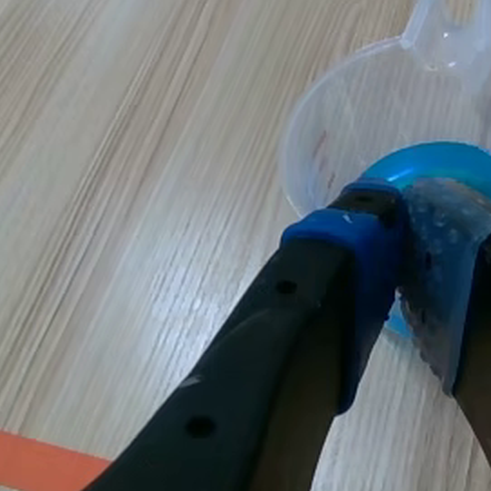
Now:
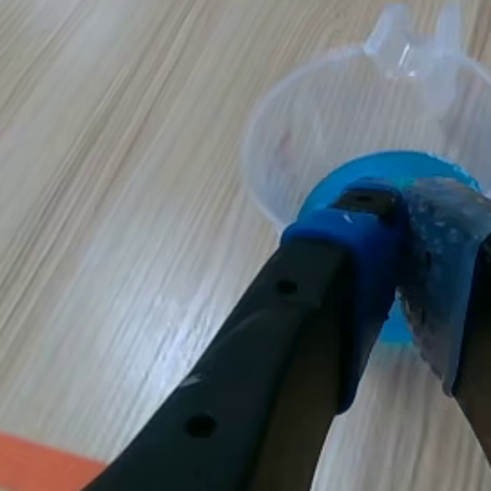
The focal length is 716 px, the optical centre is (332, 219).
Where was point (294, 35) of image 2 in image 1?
[319, 17]
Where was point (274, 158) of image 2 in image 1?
[313, 162]
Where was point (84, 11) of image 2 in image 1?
[101, 0]
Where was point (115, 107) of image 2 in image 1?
[139, 102]
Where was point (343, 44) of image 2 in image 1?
[370, 24]
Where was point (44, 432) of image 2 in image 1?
[92, 442]
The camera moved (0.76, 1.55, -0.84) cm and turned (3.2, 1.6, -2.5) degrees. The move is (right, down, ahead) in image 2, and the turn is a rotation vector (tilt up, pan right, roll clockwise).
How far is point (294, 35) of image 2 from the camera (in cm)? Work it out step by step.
Match in image 1: (319, 17)
Lens distortion: small
Without the rotation = (319, 17) rotated by (-3.2, -1.6, 2.5) degrees = (307, 59)
Disparity in y = 59 - 35 = 24 px
Pixels from centre = 59 - 219 = -160 px
Depth = (focal length * move down - pixels from centre * move ahead) / disparity = (716 * 1.55 - (-160) * (-0.84)) / 24 = (1109.8 - 134.4) / 24 = 975.4 / 24 = 40.6 cm
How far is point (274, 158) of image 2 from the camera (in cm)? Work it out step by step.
Match in image 1: (313, 162)
Lens distortion: small
Without the rotation = (313, 162) rotated by (-3.2, -1.6, 2.5) degrees = (295, 201)
Disparity in y = 201 - 158 = 43 px
Pixels from centre = 201 - 219 = -18 px
Depth = (focal length * move down - pixels from centre * move ahead) / disparity = (716 * 1.55 - (-18) * (-0.84)) / 43 = (1109.8 - 15.12) / 43 = 1094.68 / 43 = 25.5 cm
